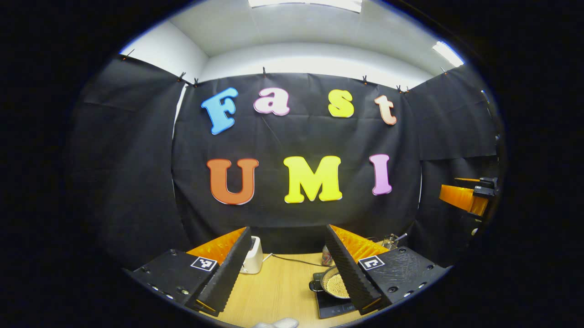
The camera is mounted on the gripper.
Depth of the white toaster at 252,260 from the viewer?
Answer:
44.3 centimeters
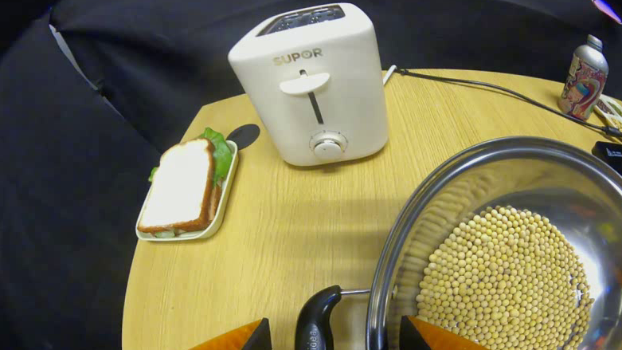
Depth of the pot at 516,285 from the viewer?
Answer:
13.5 centimeters
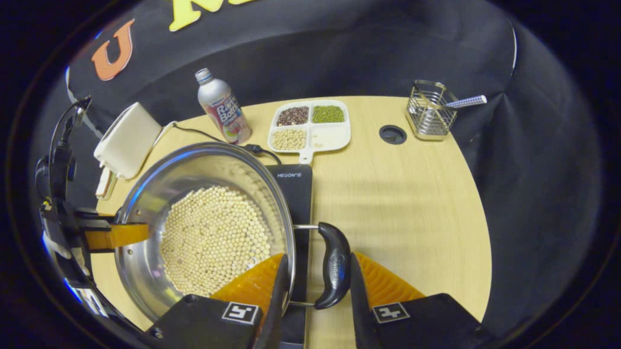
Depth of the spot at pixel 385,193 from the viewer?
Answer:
27.1 centimeters
